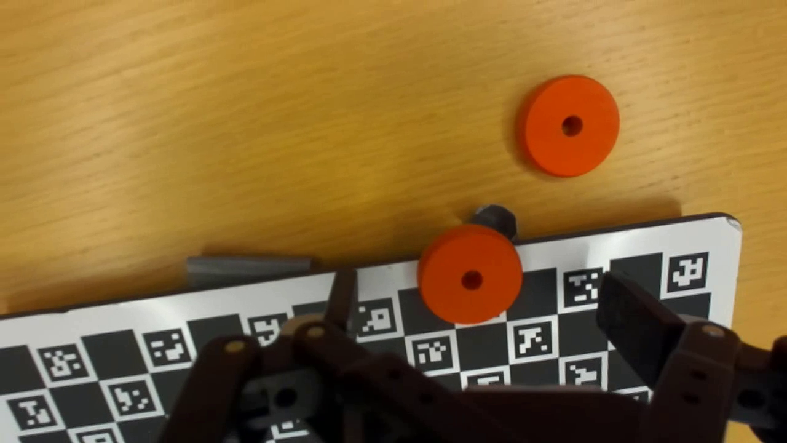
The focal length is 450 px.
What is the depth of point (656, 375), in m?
0.128
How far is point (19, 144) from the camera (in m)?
0.171
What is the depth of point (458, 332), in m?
0.176
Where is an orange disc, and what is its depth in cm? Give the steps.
Pixel: (569, 117)
Opposite edges: (536, 164), (602, 85)
Size in the image = sqrt((602 - 536)^2 + (164 - 85)^2) = 103 px
Actual size: about 3.6 cm
Distance = focal length * actual size / size in the image = 450 * 3.6 / 103 = 15.7 cm
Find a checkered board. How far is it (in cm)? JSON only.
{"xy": [96, 360], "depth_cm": 17.3}
